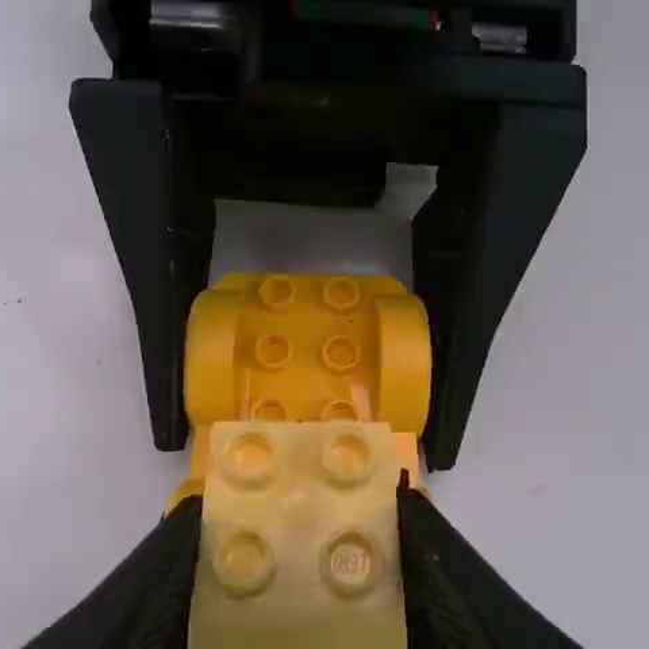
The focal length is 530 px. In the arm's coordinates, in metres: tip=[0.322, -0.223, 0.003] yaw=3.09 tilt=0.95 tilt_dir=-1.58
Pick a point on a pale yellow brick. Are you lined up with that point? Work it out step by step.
Pale yellow brick: at (295, 534)
Where the gripper would land if it went straight down: (302, 521)
Offset right in the picture ≈ -0.001 m
Offset up in the picture ≈ -0.004 m
Picture right, in the arm's axes = (cos(yaw), sin(yaw)) = (cos(3.09), sin(3.09)) = (-0.999, 0.052)
Picture up, in the arm's axes = (-sin(yaw), cos(yaw)) = (-0.052, -0.999)
Move = offset right * picture right + offset up * picture up = -0.001 * (-0.999, 0.052) + (-0.004) * (-0.052, -0.999) = (0.001, 0.004) m
Target = tip + move = (0.322, -0.223) + (0.001, 0.004) = (0.323, -0.219) m
Length of the move = sqrt(0.001^2 + 0.004^2) = 0.004 m
Lined up (within 0.02 m)? 0.004 < 0.02, so yes
